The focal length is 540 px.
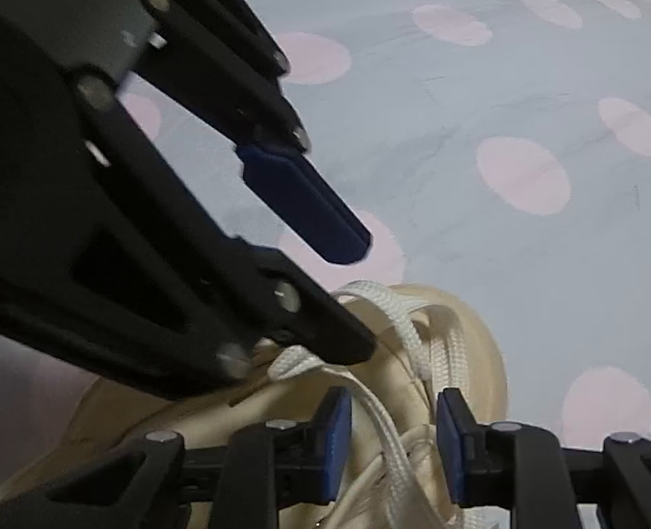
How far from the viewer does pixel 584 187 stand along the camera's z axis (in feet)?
1.191

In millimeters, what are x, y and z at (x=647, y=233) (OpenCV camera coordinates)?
(232, -23, 348)

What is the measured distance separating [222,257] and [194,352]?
0.069 feet

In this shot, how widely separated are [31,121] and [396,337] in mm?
140

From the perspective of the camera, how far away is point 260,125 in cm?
15.3

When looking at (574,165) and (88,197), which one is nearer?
(88,197)

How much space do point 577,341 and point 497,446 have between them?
22.1 centimetres

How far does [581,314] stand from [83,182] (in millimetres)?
294

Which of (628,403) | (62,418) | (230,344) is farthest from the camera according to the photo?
(628,403)

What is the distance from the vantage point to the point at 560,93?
16.65 inches

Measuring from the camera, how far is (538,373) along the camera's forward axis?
0.917 feet

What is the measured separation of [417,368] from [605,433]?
0.500 feet

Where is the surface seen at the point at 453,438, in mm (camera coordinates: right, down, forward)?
(26, 37, 110)

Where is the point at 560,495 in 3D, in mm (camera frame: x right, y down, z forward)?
(35, 36, 73)

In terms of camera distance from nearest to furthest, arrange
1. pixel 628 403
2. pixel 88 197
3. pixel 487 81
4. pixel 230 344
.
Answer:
pixel 88 197
pixel 230 344
pixel 628 403
pixel 487 81

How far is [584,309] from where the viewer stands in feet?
1.004

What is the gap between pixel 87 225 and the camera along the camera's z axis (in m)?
0.086

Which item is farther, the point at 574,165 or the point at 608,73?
the point at 608,73

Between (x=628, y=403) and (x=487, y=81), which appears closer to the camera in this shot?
(x=628, y=403)

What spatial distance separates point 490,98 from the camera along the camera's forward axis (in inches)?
15.86

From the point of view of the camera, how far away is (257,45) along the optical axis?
0.155 m

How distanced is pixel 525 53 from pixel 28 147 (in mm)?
466

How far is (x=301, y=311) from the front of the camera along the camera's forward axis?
0.139 metres
